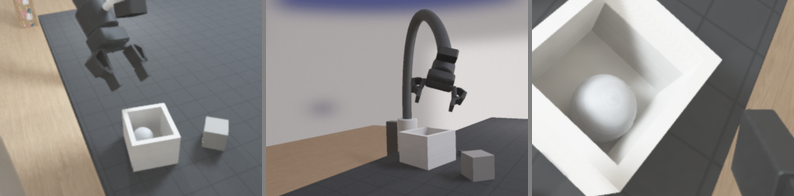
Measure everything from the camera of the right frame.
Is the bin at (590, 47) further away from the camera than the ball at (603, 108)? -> Yes
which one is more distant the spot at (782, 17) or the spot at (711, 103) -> The spot at (782, 17), by depth.
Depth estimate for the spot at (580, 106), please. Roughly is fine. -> The spot at (580, 106) sits about 19 cm away.
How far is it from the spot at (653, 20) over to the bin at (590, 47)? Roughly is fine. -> It comes to 6 cm.
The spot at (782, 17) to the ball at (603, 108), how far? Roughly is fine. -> Looks like 154 cm.
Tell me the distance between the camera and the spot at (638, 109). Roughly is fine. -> I'd estimate 24 cm.
